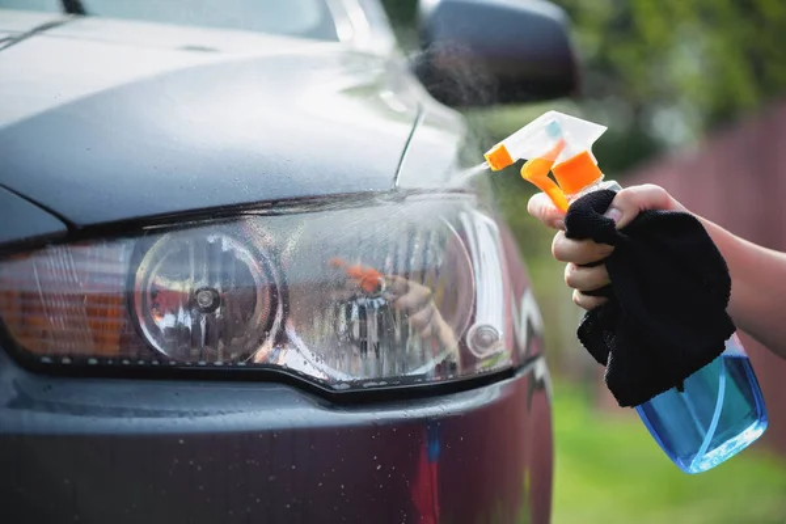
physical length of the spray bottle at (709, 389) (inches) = 11
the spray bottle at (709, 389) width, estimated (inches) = 4
